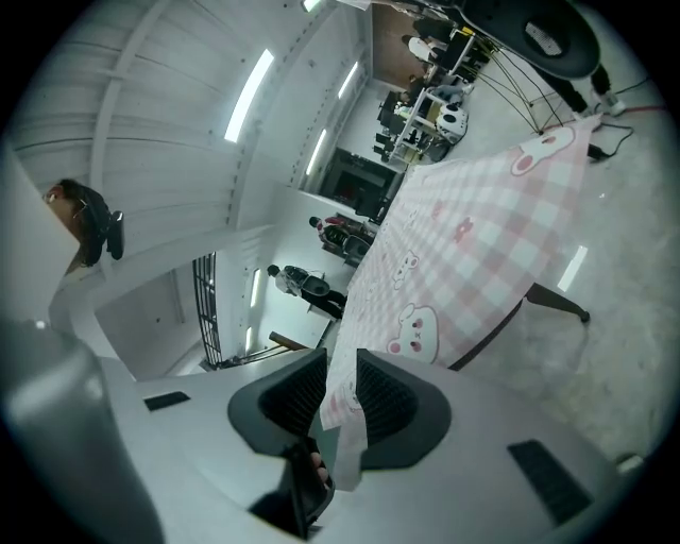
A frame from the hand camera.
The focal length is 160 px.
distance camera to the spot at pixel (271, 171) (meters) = 2.8
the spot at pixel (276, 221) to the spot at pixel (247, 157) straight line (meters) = 1.6
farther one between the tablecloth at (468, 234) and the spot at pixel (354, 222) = spot at pixel (354, 222)
